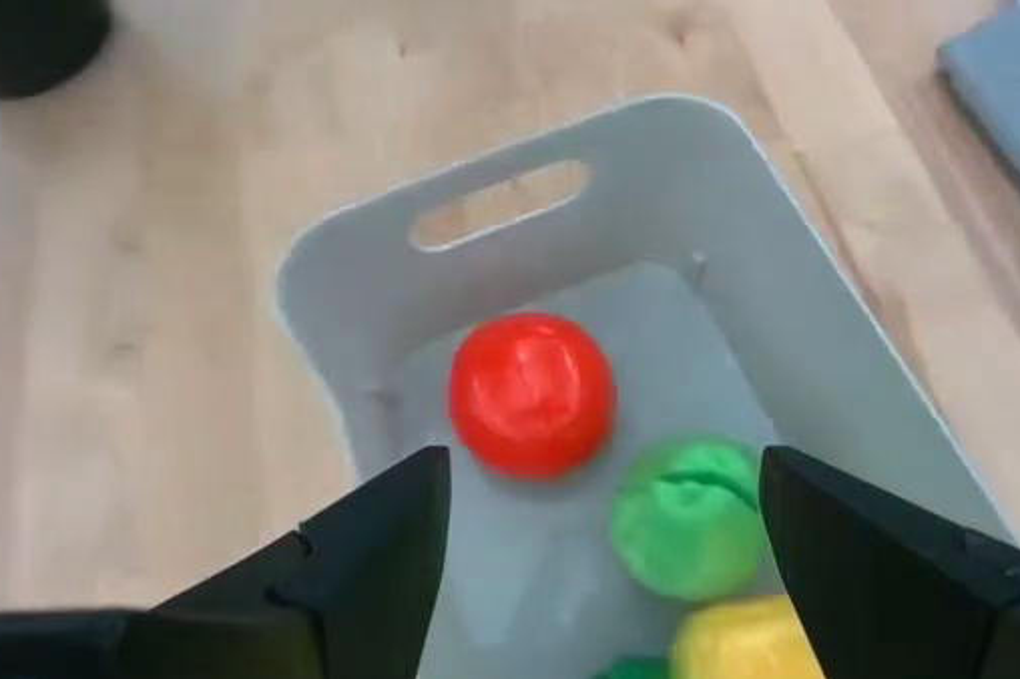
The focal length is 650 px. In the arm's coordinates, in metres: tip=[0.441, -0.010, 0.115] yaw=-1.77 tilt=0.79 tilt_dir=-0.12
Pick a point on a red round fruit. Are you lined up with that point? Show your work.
Red round fruit: at (533, 380)
Spot straight below the gripper: (613, 559)
Gap right in the image ≈ -0.022 m
Gap up in the image ≈ 0.050 m
Image right, in the arm's axes = (cos(yaw), sin(yaw)) = (cos(-1.77), sin(-1.77)) = (-0.198, -0.980)
Image up, in the arm's axes = (-sin(yaw), cos(yaw)) = (0.980, -0.198)
Move = gap right · image right + gap up · image up = -0.022 · (-0.198, -0.980) + 0.050 · (0.980, -0.198) = (0.053, 0.012) m
New position = tip + move = (0.441, -0.010) + (0.053, 0.012) = (0.494, 0.002) m
Length of the move = √(0.053² + 0.012²) = 0.054 m
Lined up (within 0.02 m)? 0.054 ≥ 0.02, so no
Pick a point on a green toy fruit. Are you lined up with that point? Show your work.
Green toy fruit: at (689, 533)
Spot straight below the gripper: (613, 559)
Gap right in the image ≈ 0.020 m
Gap up in the image ≈ 0.003 m
Image right, in the arm's axes = (cos(yaw), sin(yaw)) = (cos(-1.77), sin(-1.77)) = (-0.198, -0.980)
Image up, in the arm's axes = (-sin(yaw), cos(yaw)) = (0.980, -0.198)
Move = gap right · image right + gap up · image up = 0.020 · (-0.198, -0.980) + 0.003 · (0.980, -0.198) = (-0.001, -0.020) m
New position = tip + move = (0.441, -0.010) + (-0.001, -0.020) = (0.440, -0.030) m
Length of the move = √((-0.001)² + (-0.020)²) = 0.02002 m
Lined up (within 0.02 m)? 0.02002 ≥ 0.02, so no
